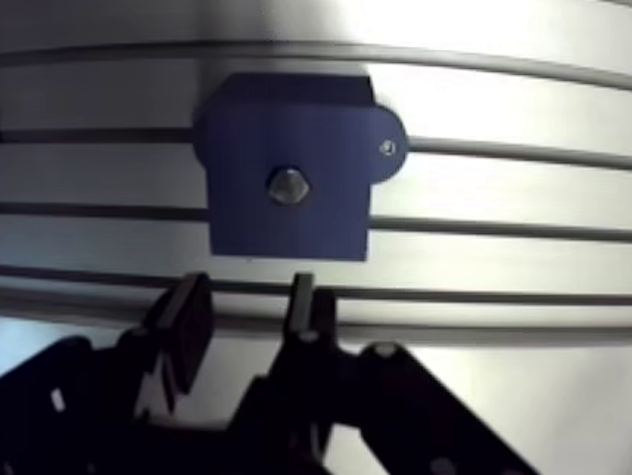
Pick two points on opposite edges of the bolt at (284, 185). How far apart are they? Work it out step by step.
Actual size ~ 1.7 cm
Opposite edges: (268, 185), (308, 185)
Size in the image = 308 - 268 = 40 px
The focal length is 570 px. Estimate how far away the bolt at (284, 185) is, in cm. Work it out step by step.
Distance = focal length * actual size / size in the image = 570 * 1.7 / 40 = 24.2 cm
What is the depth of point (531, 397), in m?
0.386
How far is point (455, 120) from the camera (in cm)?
30.4
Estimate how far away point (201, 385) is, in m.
0.379
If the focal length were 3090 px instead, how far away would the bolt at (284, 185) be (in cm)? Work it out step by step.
Distance = focal length * actual size / size in the image = 3090 * 1.7 / 40 = 131.3 cm
